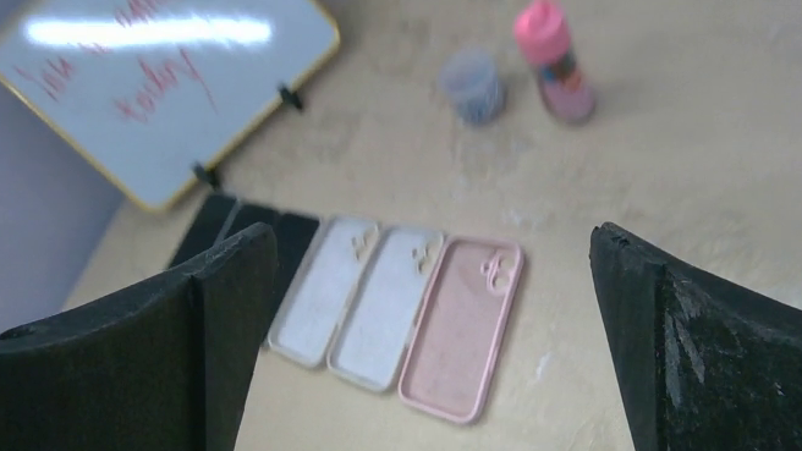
Query: How far does the TCP still need to travel forward to reach the level of the pink case at (470, 293)?
Result: 132 mm
